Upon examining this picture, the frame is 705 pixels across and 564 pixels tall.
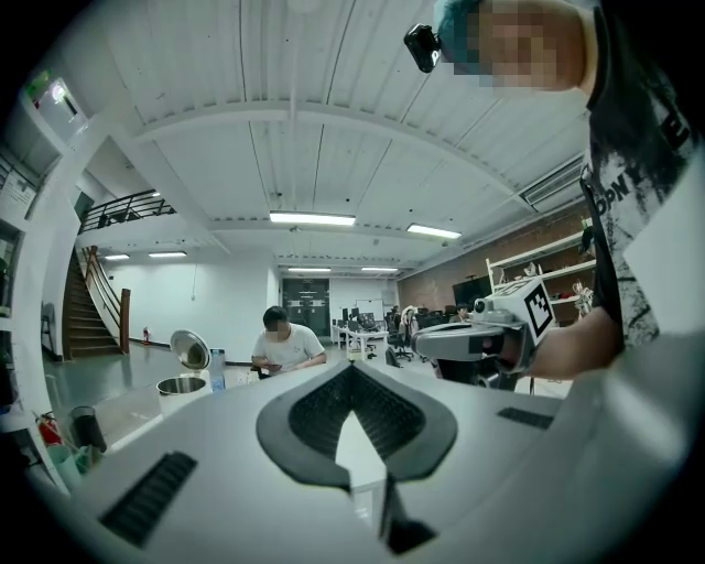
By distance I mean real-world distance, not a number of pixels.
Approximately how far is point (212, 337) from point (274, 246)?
8.953ft

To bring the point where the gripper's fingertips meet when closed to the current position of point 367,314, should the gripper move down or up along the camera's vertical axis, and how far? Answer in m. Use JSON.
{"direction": "down", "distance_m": 0.632}

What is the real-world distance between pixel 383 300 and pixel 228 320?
4.309 meters

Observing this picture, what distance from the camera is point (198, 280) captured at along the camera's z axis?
128.90 inches

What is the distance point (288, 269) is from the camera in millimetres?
4561

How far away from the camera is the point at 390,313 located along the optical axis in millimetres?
4947

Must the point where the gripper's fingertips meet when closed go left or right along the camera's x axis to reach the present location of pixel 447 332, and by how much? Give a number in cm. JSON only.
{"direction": "right", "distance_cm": 11.0}

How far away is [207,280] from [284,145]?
3.708 metres

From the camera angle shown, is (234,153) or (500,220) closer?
(234,153)

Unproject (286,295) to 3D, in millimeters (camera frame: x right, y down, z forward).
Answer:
(-1932, 448, 4765)

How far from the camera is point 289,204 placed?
7.975 ft

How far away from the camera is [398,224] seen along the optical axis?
321.7 centimetres

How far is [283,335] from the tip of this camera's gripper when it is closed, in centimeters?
142.7

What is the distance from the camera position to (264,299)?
12.124ft

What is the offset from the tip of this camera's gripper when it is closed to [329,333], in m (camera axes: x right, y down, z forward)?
(-0.667, 1.540, 4.771)

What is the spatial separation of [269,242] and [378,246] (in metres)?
2.745

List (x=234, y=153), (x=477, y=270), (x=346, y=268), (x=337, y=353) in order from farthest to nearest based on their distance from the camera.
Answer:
(x=346, y=268)
(x=337, y=353)
(x=477, y=270)
(x=234, y=153)

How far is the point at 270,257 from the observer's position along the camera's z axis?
4.070 m

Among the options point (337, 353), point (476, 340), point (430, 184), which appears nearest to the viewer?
point (476, 340)

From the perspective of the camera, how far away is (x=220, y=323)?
3275 millimetres

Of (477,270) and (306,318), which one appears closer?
(477,270)

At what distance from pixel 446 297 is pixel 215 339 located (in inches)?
240.63

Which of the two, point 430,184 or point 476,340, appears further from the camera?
point 430,184

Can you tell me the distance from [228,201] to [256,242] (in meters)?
1.602

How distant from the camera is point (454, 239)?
378.9 cm

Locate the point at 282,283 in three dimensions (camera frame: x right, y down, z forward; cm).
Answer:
(-209.2, 8.6, 481.5)

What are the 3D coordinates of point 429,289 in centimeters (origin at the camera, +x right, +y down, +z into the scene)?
(244.7, 26.5, 496.8)
